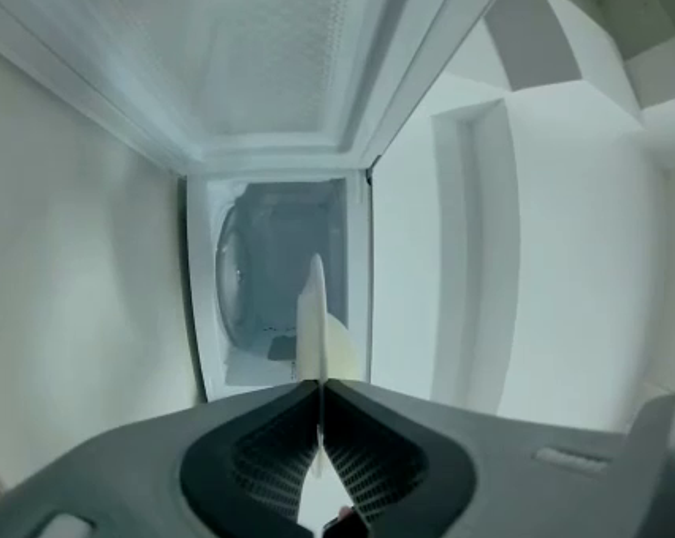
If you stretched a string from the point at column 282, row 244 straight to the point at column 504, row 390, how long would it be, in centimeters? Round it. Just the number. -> 75
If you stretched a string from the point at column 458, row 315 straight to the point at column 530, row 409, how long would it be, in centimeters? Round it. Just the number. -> 44
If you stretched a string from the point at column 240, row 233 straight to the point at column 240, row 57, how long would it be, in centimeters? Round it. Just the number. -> 33
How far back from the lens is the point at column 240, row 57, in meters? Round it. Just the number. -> 0.11
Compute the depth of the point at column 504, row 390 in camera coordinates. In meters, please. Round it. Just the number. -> 0.59
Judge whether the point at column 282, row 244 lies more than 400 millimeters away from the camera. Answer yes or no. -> Yes.
